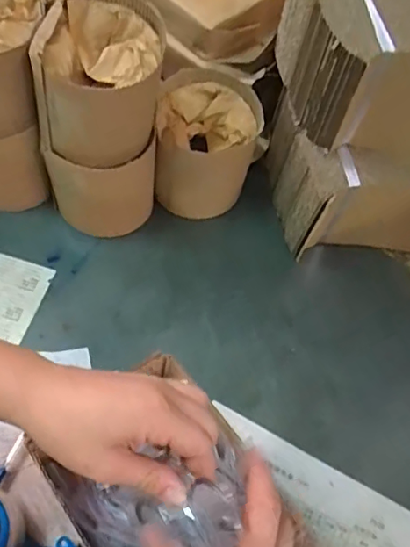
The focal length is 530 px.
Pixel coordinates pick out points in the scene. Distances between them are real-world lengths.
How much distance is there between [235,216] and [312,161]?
0.122 m

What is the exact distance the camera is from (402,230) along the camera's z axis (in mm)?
614

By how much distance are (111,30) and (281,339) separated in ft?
1.129

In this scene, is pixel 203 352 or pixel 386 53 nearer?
pixel 386 53

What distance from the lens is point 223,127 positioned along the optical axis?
61.8 cm

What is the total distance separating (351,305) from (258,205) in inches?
6.81

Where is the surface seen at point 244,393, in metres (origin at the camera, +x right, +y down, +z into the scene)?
(0.041, 0.125, 0.539)

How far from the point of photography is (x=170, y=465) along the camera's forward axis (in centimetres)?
31.7

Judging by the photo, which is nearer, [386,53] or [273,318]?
[386,53]

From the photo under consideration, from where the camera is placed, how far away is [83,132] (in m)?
0.514

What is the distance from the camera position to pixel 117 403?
0.291 meters

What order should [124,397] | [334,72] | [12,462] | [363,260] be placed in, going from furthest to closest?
[363,260] > [334,72] > [12,462] > [124,397]

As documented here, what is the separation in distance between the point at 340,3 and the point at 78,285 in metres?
0.370

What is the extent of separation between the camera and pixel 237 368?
0.552 m

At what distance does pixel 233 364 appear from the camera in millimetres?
554

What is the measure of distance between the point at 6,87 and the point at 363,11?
1.087ft

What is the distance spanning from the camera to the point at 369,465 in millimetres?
510

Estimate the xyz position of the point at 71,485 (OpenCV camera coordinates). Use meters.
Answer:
(-0.113, 0.180, 0.421)

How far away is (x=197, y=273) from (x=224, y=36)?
0.278 meters

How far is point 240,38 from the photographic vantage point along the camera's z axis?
66.3 cm

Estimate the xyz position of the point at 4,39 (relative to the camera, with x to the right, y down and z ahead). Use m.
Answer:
(-0.184, -0.212, 0.498)

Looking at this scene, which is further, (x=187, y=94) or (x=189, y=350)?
(x=187, y=94)

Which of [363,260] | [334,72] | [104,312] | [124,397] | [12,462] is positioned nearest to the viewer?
[124,397]
